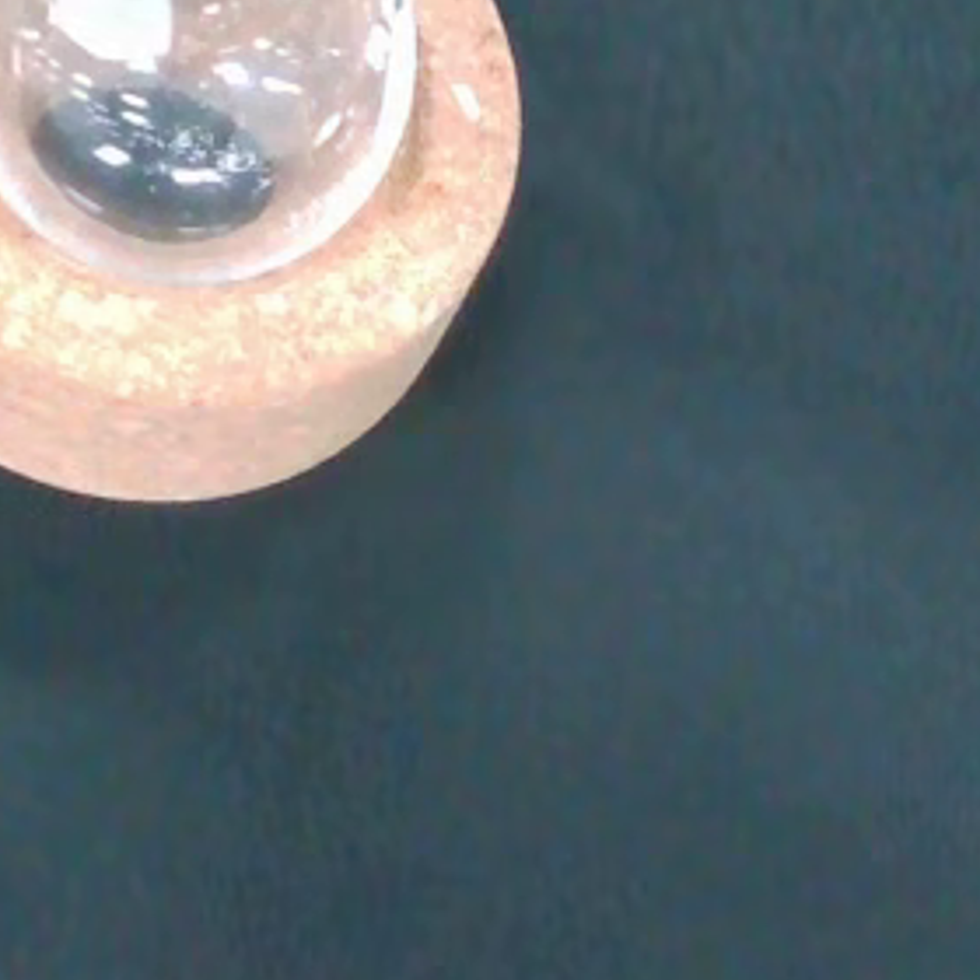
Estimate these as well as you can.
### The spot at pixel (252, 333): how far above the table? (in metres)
about 0.029 metres

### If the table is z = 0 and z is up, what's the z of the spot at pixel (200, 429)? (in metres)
about 0.022 metres

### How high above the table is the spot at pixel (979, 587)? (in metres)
about 0.000 metres

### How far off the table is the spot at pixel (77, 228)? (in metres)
about 0.030 metres

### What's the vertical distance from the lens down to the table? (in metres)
about 0.232 metres

